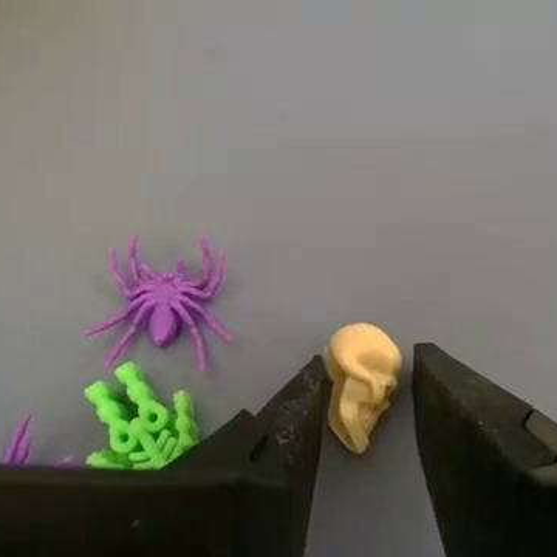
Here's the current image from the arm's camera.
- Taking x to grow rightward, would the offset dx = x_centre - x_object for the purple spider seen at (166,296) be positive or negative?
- Positive
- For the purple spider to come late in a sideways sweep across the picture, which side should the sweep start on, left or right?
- Right
